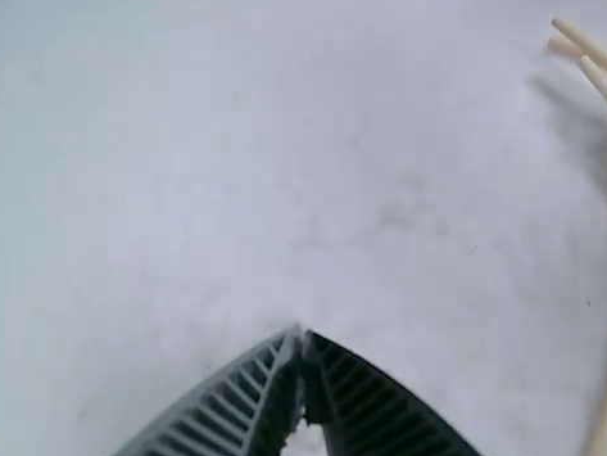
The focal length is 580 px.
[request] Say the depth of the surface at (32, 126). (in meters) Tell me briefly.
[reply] Estimated at 0.323 m.
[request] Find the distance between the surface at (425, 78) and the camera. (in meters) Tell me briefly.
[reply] 0.245 m, roughly.
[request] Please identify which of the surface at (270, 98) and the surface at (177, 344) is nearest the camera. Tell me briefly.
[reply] The surface at (177, 344) is the nearer one.
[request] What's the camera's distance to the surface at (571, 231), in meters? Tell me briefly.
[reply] 0.194 m or so.
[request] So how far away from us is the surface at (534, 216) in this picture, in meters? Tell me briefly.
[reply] Approximately 0.201 m.
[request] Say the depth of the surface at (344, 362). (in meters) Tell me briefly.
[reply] That's 0.124 m.
